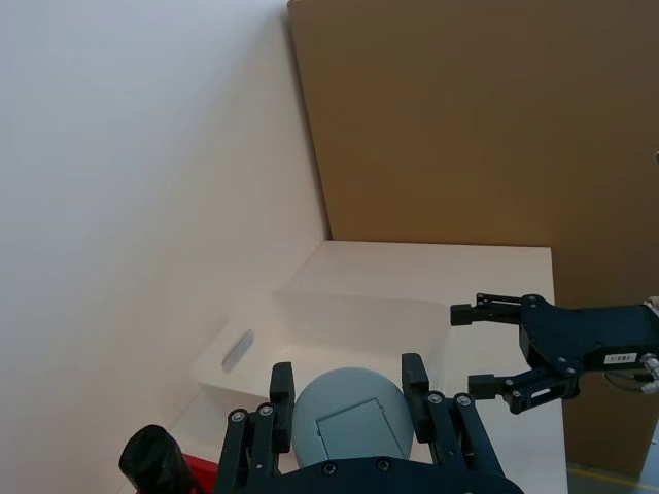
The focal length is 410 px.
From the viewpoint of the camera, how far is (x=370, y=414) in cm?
16.1

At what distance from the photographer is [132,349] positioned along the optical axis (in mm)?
510

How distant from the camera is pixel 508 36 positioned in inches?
24.98

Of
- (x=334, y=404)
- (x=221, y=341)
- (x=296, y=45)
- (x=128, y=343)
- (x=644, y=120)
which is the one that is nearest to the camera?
(x=334, y=404)

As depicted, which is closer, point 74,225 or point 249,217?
point 74,225

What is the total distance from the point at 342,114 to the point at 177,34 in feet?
1.171

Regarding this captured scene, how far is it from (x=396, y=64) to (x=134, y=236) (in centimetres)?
52.4

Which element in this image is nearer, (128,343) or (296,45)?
(128,343)

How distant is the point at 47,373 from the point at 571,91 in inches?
31.71

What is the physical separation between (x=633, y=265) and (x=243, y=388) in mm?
720

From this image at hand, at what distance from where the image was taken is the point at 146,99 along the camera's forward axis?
1.670ft

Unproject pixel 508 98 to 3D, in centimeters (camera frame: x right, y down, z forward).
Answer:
(29.8, -24.1, 68.0)

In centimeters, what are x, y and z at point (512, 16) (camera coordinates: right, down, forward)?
(27.9, -34.5, 61.9)

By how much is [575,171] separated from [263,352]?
1.994 feet

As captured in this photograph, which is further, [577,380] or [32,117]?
[32,117]

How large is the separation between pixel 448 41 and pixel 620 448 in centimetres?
96.8

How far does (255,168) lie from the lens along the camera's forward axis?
0.723 metres

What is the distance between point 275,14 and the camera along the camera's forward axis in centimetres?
73.3

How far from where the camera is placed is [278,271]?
2.672ft

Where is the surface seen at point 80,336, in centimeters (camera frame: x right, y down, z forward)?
(-27.9, 10.6, 44.8)

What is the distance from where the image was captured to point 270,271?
2.595 ft

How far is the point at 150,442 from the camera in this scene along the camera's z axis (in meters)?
0.354

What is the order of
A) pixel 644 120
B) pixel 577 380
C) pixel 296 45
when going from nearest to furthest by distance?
pixel 577 380 < pixel 644 120 < pixel 296 45
